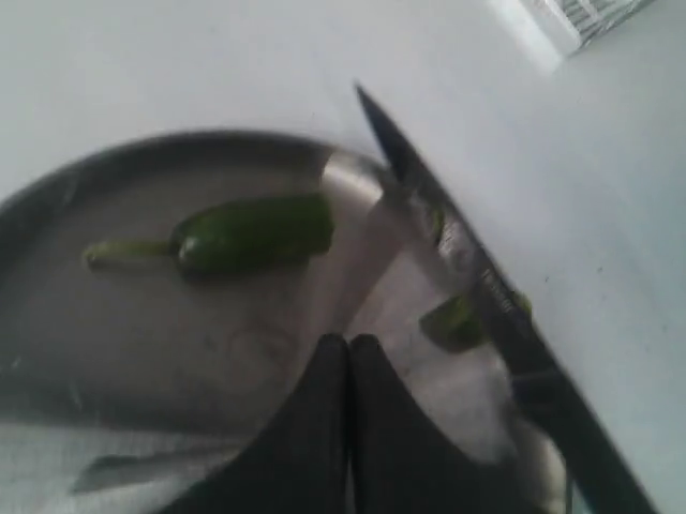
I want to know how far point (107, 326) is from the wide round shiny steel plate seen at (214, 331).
1.5 inches
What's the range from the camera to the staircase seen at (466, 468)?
not in this picture
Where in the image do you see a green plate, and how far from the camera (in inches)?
can't see any green plate
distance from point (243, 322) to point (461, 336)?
4.1 inches
